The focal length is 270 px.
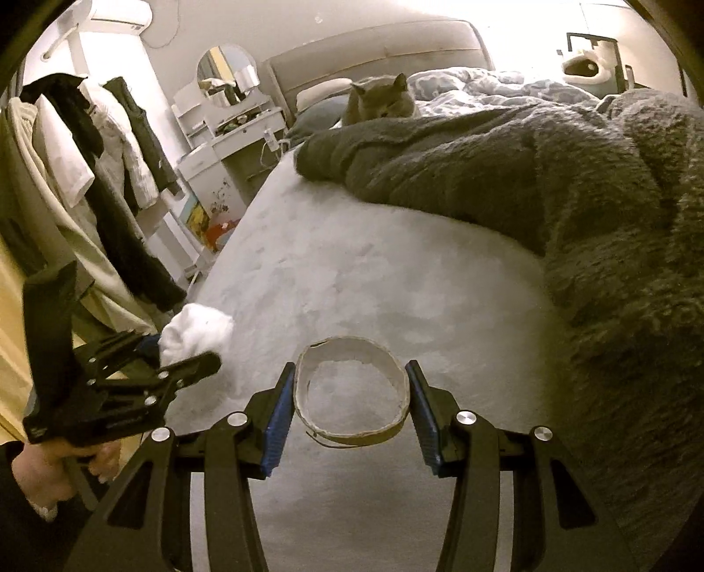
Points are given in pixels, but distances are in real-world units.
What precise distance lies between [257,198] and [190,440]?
0.67 metres

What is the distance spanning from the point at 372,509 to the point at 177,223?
61.52 inches

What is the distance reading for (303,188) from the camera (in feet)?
1.76

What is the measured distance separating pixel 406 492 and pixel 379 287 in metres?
0.17

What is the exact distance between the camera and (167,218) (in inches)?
46.42

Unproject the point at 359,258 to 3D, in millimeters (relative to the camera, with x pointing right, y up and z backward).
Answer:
(8, 38, -279)

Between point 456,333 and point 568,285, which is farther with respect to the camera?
point 456,333

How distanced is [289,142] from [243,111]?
2.668 ft

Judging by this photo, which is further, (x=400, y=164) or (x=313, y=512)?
(x=400, y=164)

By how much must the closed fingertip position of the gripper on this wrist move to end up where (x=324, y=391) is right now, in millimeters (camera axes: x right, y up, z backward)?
(-20, -30, -50)

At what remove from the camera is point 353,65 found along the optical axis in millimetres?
1220

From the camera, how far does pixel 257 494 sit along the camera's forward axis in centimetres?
13.1

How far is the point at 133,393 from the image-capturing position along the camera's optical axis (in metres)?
0.12

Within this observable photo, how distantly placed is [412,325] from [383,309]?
0.103 ft

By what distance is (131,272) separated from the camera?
0.61 m

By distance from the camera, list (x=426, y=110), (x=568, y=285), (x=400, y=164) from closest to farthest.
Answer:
1. (x=568, y=285)
2. (x=400, y=164)
3. (x=426, y=110)

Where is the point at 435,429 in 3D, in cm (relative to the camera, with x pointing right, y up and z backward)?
(2.5, -4.0, -7.1)

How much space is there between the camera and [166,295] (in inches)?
27.29

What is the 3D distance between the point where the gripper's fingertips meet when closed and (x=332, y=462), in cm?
6.4

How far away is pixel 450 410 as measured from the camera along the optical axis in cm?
8.0

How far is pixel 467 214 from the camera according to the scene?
245 millimetres

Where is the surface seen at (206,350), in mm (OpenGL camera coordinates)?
(-108, -40, -178)

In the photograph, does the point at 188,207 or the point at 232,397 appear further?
the point at 188,207

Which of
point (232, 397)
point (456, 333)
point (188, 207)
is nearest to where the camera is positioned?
point (456, 333)

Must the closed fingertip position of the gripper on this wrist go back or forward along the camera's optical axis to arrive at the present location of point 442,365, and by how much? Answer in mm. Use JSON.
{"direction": "forward", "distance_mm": 34}

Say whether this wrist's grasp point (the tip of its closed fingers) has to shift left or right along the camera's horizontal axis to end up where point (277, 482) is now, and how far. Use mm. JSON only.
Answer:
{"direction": "left", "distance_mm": 48}

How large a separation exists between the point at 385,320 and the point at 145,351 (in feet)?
0.69
